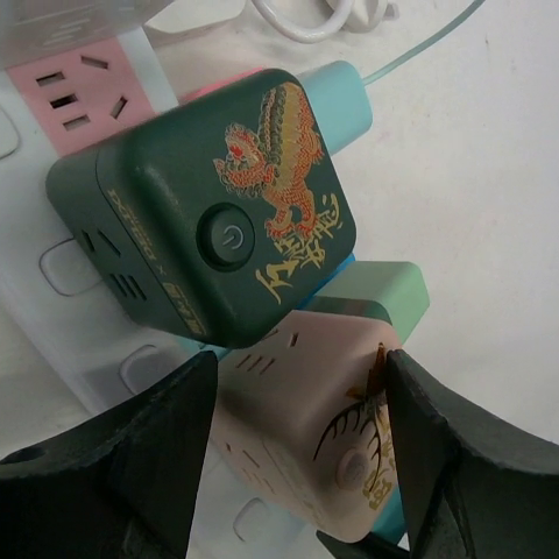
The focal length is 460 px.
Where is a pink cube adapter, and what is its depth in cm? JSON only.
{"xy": [306, 465], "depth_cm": 12.5}
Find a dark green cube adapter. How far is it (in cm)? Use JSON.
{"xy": [207, 233], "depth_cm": 10.4}
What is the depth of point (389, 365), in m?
0.14
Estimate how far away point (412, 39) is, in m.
0.27
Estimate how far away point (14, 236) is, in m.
0.13
